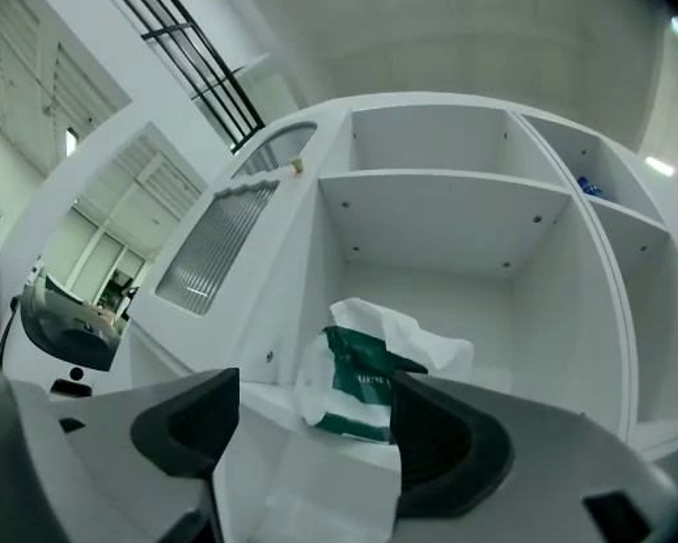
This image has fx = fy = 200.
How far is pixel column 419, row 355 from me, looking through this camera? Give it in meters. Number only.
0.152

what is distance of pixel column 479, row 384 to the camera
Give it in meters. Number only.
0.295

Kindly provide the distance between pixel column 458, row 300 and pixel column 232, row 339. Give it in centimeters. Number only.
41.3

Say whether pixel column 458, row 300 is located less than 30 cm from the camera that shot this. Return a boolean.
False

